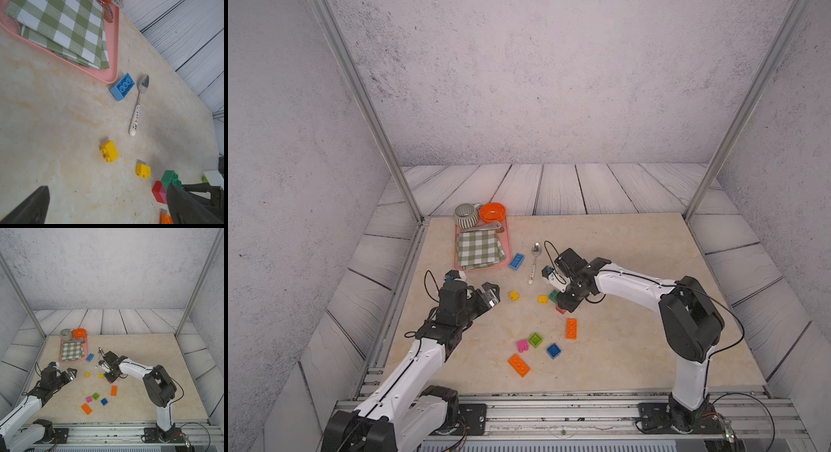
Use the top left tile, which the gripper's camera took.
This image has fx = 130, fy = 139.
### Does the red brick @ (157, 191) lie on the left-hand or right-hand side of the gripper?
right

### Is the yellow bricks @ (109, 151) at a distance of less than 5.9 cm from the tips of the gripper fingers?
no

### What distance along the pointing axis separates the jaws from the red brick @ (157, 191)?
4.8 in

